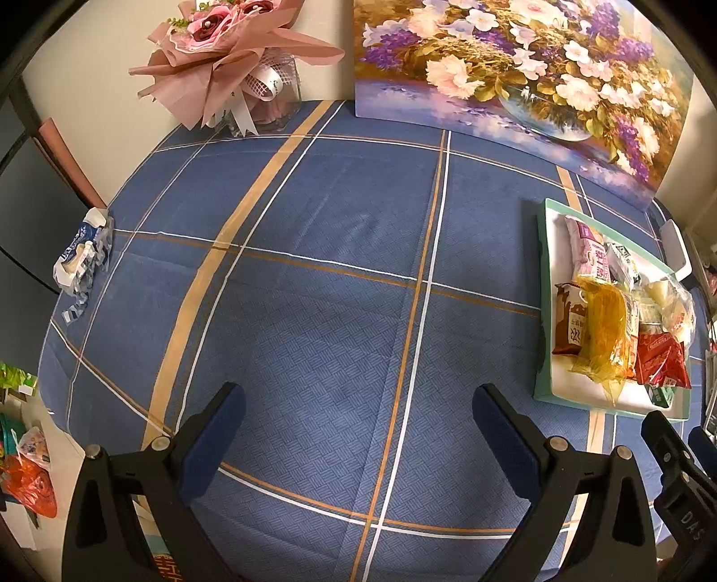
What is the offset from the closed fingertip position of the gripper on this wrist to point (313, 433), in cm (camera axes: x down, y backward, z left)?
(6.5, -7.0, 3.5)

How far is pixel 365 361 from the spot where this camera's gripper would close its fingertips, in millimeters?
93

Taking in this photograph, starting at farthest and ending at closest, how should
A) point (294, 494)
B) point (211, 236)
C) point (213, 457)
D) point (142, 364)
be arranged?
point (211, 236) → point (142, 364) → point (294, 494) → point (213, 457)

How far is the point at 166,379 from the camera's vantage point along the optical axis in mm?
223

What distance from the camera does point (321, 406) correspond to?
20.9 centimetres

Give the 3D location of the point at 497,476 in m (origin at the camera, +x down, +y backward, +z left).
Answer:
(0.139, -0.173, -0.115)

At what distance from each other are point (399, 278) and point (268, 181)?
0.221 meters

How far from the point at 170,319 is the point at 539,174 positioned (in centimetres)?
52.8

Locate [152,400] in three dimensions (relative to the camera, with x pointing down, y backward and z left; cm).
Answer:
(9.7, -21.3, 21.2)

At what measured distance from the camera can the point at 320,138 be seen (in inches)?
14.21

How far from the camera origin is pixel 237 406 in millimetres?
96

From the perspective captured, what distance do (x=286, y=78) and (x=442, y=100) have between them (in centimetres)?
23.4

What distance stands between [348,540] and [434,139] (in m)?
0.494

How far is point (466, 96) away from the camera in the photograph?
11.76 inches

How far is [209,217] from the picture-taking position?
0.307m

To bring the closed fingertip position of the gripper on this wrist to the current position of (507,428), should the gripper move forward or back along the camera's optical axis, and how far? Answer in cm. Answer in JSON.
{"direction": "back", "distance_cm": 5.3}

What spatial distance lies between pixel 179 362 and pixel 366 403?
0.615 feet

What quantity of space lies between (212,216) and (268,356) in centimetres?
21.0

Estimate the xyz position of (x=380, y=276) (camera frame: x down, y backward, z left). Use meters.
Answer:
(-0.029, -0.254, -0.021)

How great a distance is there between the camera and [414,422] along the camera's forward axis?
200mm

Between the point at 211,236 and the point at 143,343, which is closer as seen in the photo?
the point at 143,343

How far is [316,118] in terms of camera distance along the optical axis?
0.393 metres

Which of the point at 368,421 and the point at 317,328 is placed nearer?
the point at 368,421

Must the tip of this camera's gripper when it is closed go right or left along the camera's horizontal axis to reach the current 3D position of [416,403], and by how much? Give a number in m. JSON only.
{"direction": "right", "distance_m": 0.048}

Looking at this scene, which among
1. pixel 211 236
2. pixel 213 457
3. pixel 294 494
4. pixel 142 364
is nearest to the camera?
pixel 213 457

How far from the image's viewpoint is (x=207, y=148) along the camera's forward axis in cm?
39.0
